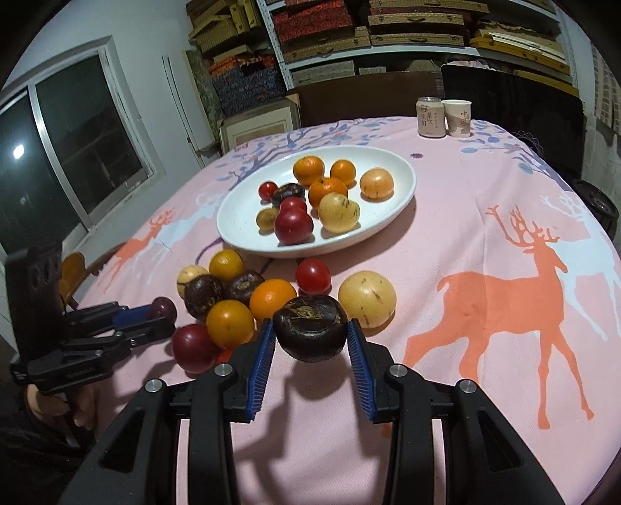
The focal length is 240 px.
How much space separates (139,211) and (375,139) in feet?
4.412

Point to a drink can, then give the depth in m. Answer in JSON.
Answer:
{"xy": [430, 117], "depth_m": 0.392}

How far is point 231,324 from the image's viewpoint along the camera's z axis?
0.507 ft

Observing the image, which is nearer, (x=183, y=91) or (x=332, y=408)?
(x=332, y=408)

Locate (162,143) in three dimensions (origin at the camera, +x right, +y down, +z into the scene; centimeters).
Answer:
(-95.2, -76.9, 116.2)

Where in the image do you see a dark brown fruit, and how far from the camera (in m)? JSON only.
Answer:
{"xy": [311, 326], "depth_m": 0.112}

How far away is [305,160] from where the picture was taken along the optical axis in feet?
1.044

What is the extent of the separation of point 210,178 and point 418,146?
482 millimetres

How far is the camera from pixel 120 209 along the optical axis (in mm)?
1011

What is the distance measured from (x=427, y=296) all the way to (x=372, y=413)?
12.3cm

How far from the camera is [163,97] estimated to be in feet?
3.408

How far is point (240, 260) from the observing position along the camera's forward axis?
23.2cm

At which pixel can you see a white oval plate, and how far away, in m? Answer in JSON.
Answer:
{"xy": [241, 229], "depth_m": 0.294}

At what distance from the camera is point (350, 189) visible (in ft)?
1.001

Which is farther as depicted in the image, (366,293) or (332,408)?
(366,293)

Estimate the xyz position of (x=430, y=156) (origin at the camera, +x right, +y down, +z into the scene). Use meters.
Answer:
(0.209, -0.190, 0.354)

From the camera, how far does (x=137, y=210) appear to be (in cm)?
111.6

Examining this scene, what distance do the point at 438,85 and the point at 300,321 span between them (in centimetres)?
143.8

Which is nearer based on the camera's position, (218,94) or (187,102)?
(187,102)

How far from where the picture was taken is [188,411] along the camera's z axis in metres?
0.062

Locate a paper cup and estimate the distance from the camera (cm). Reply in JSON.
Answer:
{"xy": [458, 119], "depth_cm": 37.5}
